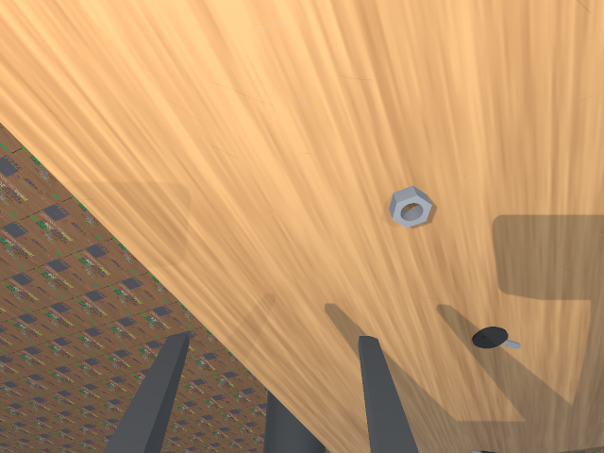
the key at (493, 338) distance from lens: 28.1 centimeters
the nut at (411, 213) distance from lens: 20.3 centimeters
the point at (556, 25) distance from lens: 14.7 centimeters
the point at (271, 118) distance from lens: 17.2 centimeters
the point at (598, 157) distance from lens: 18.5 centimeters
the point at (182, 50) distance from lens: 15.3 centimeters
